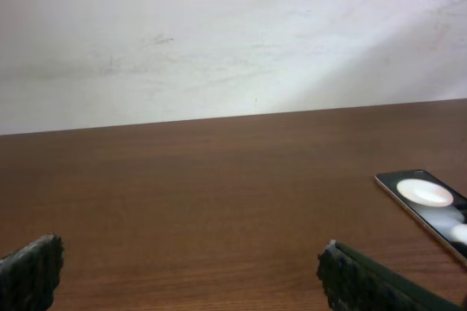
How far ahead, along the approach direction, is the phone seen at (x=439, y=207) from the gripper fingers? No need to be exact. 19 centimeters.
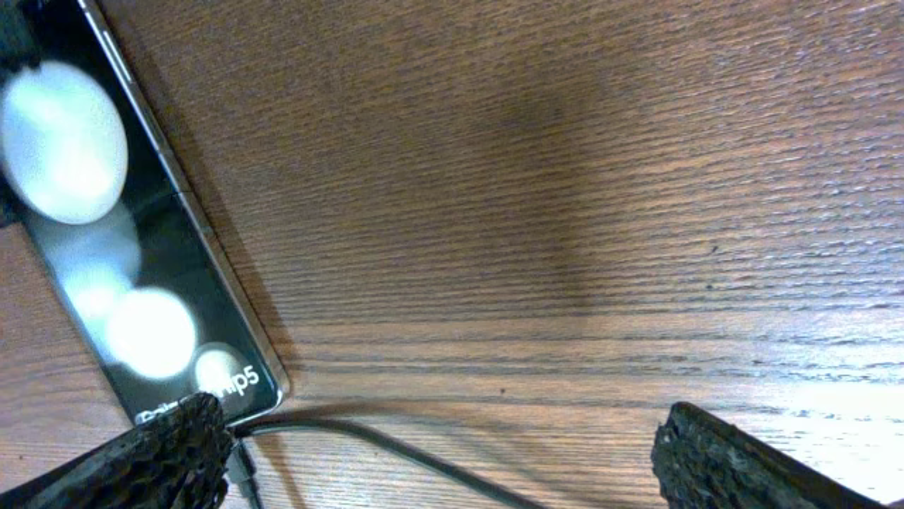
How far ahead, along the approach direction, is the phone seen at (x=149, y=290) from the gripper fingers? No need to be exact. 8 centimeters.
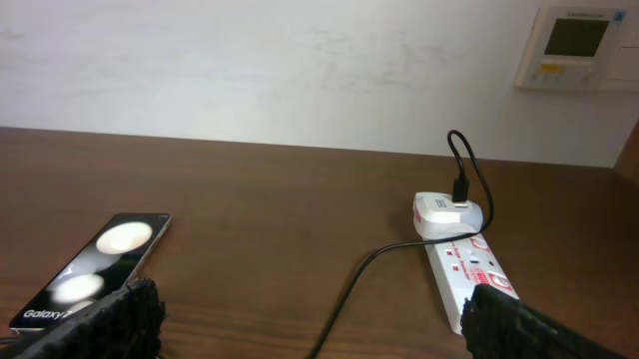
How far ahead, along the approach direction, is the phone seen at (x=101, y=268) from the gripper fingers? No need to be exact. 18 centimeters.
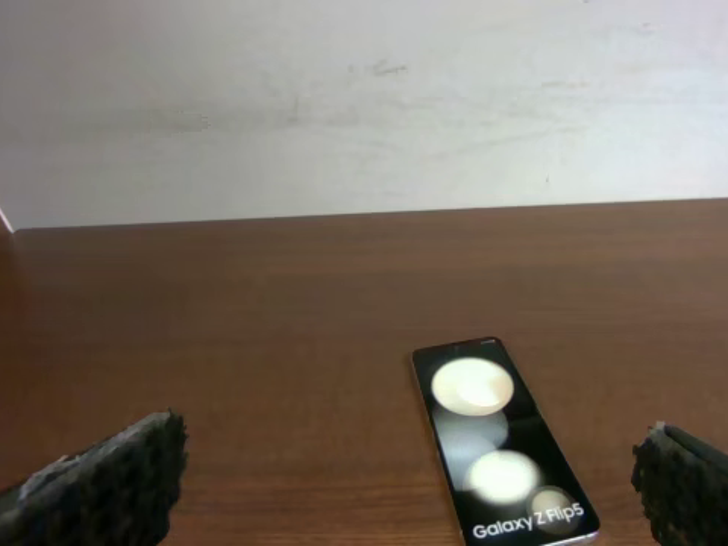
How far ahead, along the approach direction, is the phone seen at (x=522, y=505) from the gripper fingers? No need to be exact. 11 centimeters.
